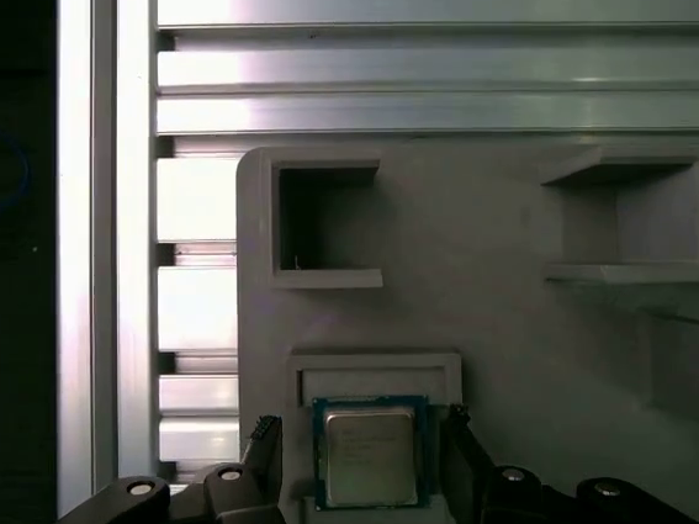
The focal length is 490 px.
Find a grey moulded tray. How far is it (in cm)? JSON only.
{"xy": [636, 205], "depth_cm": 15.9}
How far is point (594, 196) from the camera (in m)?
0.172
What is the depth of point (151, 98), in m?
0.182
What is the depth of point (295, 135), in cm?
18.2
